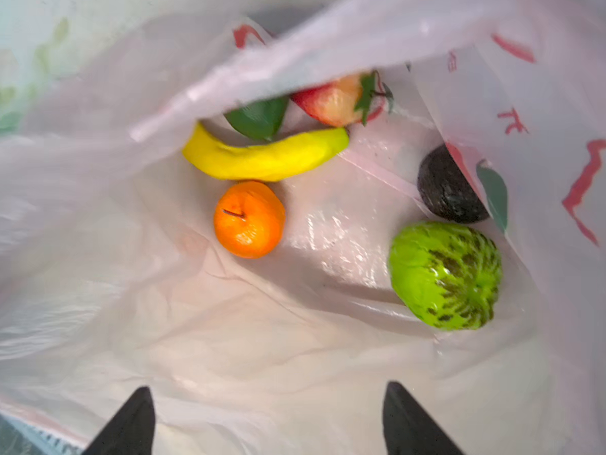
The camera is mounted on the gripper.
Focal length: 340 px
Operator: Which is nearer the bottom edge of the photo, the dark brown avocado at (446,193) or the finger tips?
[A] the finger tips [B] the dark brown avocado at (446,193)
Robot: A
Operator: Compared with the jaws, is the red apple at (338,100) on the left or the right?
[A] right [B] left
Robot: A
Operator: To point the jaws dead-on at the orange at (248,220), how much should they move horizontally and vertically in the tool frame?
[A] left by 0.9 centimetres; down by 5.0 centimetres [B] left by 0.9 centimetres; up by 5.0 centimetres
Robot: A
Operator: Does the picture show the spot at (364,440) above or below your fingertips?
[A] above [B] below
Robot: B
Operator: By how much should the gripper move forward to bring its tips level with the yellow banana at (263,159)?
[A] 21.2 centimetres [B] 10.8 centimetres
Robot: A
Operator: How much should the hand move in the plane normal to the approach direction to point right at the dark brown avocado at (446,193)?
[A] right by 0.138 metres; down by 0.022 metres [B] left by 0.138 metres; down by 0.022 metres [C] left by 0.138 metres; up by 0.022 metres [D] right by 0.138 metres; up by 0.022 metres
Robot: A
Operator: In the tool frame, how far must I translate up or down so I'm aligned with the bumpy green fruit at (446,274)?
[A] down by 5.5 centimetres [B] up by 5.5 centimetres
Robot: A
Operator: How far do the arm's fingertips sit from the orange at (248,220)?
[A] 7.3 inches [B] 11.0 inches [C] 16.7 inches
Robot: A
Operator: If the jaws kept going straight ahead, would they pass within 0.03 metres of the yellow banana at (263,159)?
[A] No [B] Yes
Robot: B
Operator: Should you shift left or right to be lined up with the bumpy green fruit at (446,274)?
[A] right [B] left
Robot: A
